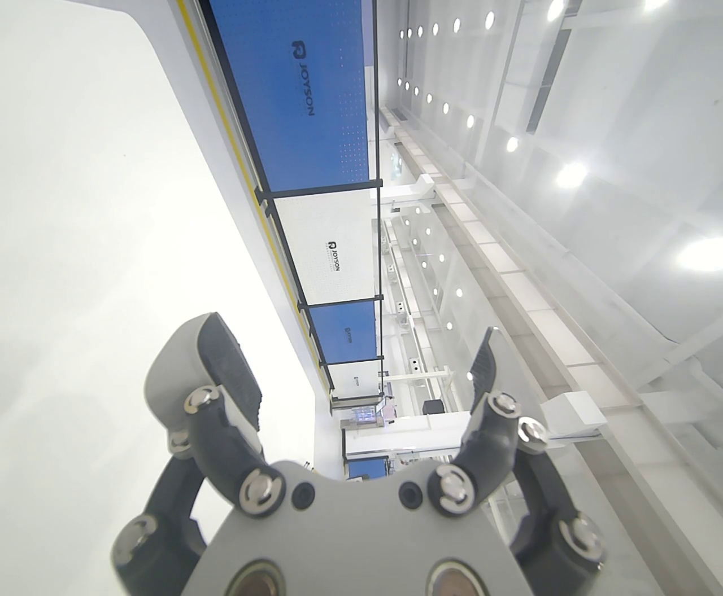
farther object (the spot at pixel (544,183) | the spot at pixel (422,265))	the spot at pixel (422,265)
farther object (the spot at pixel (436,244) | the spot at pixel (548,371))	the spot at pixel (436,244)
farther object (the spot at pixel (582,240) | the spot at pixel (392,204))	the spot at pixel (392,204)
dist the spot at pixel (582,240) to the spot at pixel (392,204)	301 cm
